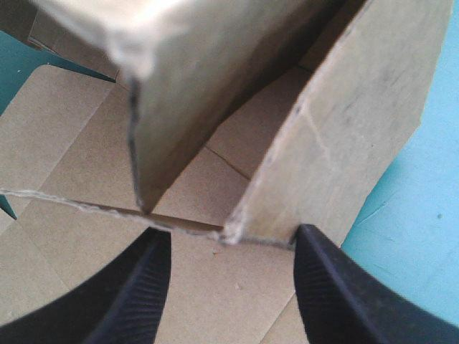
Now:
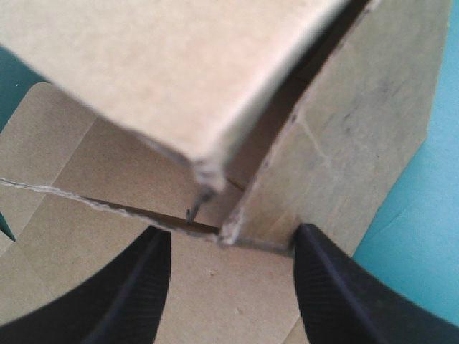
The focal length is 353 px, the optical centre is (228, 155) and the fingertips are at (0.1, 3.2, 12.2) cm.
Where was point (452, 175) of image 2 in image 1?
[429, 172]
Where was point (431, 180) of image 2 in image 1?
[411, 176]
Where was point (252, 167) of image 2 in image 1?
[255, 159]
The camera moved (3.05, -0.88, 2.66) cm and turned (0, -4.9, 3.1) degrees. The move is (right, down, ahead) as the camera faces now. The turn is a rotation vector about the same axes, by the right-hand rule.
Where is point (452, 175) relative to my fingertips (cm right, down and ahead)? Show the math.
Match in image 1: (429, 172)
Lens distortion: small
Without the rotation = (429, 172) rotated by (0, 4.9, -3.1) degrees = (472, 161)
Disparity in x = 472 - 452 = 20 px
Pixels from centre = 472 - 228 = 244 px
Depth = (focal length * move right - pixels from centre * move ahead) / disparity = (353 * 3.05 - 244 * 2.66) / 20 = (1076.65 - 649.04) / 20 = 427.61 / 20 = 21.4 cm
Right of the camera ≈ 13.4 cm
Down from the camera ≈ 1.2 cm
From the fingertips = (right, down, depth) - fingertips = (13.4, 1.2, 21.4) - (0.1, 3.2, 12.2) = (13.3, -2.0, 9.2) cm
Between the fingers? no
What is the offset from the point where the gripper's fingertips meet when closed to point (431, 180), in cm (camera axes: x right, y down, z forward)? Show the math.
Match in image 1: (411, 176)
Lens distortion: small
Without the rotation = (411, 176) rotated by (0, 4.9, -3.1) degrees = (452, 166)
Disparity in x = 452 - 431 = 21 px
Pixels from centre = 452 - 228 = 224 px
Depth = (focal length * move right - pixels from centre * move ahead) / disparity = (353 * 3.05 - 224 * 2.66) / 21 = (1076.65 - 595.84) / 21 = 480.81 / 21 = 22.9 cm
Right of the camera ≈ 12.9 cm
Down from the camera ≈ 1.6 cm
From the fingertips = (right, down, depth) - fingertips = (12.9, 1.6, 22.9) - (0.1, 3.2, 12.2) = (12.8, -1.6, 10.7) cm
Between the fingers? no
